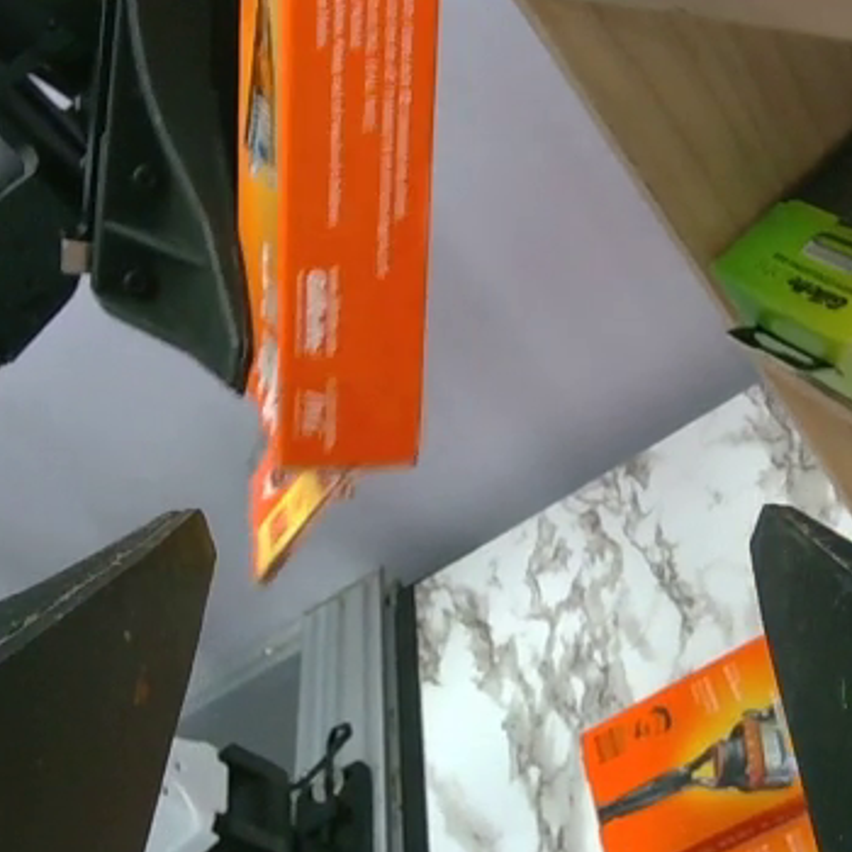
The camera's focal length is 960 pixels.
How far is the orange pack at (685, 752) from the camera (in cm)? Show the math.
Real span ≈ 9.9 cm
Endpoints: (658, 694), (729, 844)
Apparent span = √((729 − 658)² + (844 − 694)²) = 166 px
Distance = focal length × real span / apparent span = 960 × 9.9 / 166 = 57.3 cm
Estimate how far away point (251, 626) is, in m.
0.911
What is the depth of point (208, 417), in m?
0.758
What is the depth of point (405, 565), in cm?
88.8
